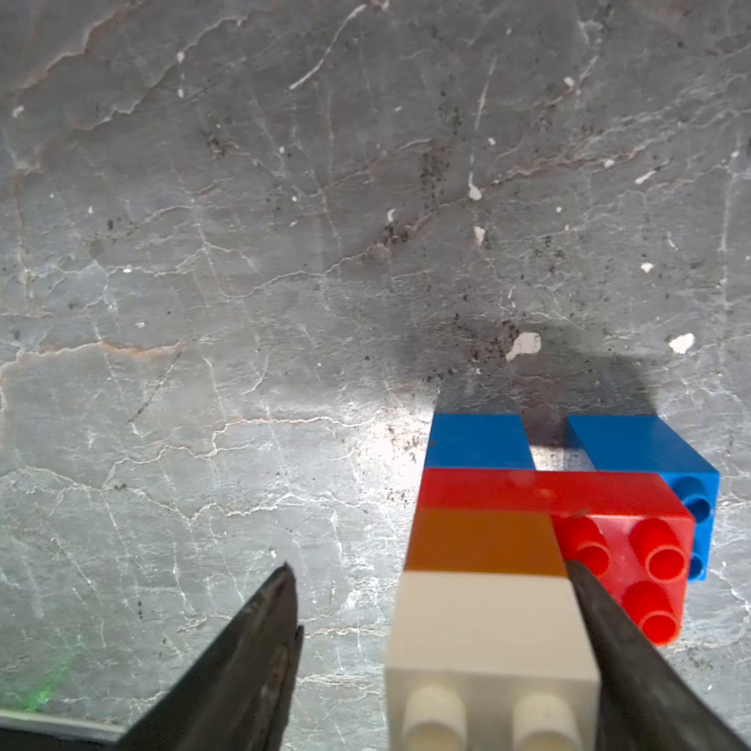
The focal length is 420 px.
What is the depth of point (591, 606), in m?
0.070
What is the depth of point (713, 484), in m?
0.115
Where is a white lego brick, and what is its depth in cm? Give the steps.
Pixel: (487, 634)
Edges: (387, 660), (594, 660)
Span in pixels = 594 - 387 = 207 px
True span ~ 2.9 cm
Depth = focal length * true span / span in pixels = 420 * 2.9 / 207 = 5.9 cm
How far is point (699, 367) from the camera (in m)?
0.142
